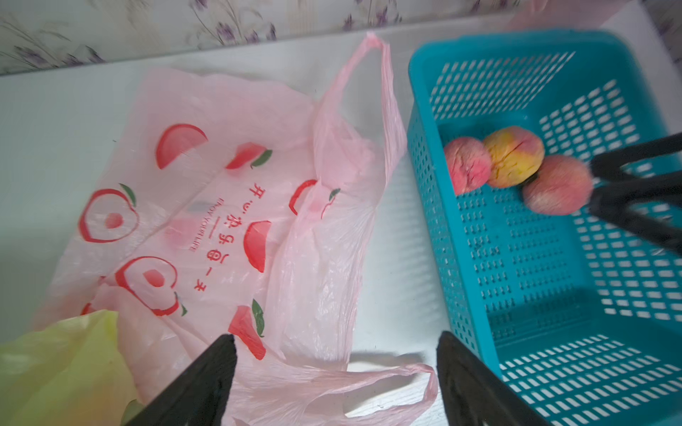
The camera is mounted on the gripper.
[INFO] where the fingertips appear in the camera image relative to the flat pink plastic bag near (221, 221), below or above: below
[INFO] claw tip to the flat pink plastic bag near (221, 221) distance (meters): 0.23
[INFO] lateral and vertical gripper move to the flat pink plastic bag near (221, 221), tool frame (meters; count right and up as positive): [-0.13, -0.05]
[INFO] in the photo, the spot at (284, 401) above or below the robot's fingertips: below
